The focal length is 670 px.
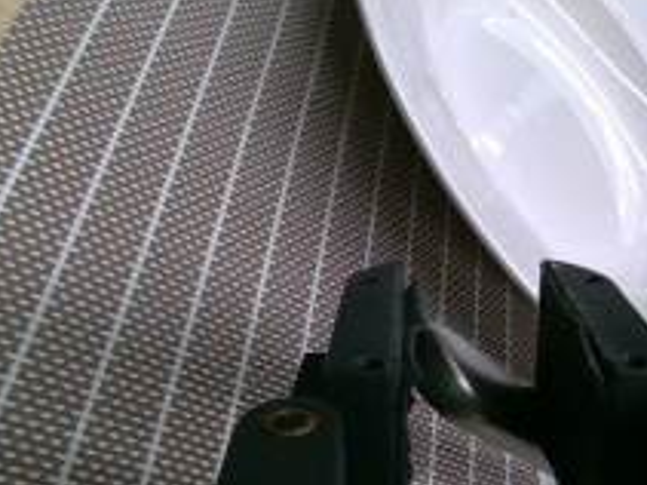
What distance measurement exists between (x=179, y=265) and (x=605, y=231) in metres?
0.162

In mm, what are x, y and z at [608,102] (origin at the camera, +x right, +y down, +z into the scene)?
(120, -59, 270)

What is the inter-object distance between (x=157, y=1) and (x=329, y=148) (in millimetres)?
53

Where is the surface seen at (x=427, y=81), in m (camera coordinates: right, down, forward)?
(0.027, -0.041, 0.173)

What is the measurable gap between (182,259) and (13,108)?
41 mm

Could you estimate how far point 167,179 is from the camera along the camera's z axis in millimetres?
149

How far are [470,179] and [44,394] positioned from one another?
9.9 cm

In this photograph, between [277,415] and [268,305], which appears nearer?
[277,415]

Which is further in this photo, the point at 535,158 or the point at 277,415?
the point at 535,158

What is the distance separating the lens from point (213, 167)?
0.514 feet

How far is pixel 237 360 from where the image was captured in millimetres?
138

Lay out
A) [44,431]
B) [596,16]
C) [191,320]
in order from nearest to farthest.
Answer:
1. [44,431]
2. [191,320]
3. [596,16]

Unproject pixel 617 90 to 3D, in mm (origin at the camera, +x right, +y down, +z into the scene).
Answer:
(124, -65, 271)

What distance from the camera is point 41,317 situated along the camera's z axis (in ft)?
0.401

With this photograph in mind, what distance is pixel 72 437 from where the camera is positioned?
11.6 cm

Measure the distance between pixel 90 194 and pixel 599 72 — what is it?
21.8 cm

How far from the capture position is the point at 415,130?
0.473 feet

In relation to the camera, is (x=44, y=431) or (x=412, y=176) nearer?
(x=44, y=431)

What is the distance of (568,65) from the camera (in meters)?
0.268

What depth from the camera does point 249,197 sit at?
0.158 meters

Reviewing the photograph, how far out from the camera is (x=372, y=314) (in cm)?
8.9

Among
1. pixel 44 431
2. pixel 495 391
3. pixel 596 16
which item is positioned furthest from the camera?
pixel 596 16

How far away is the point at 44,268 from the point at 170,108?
0.160 ft
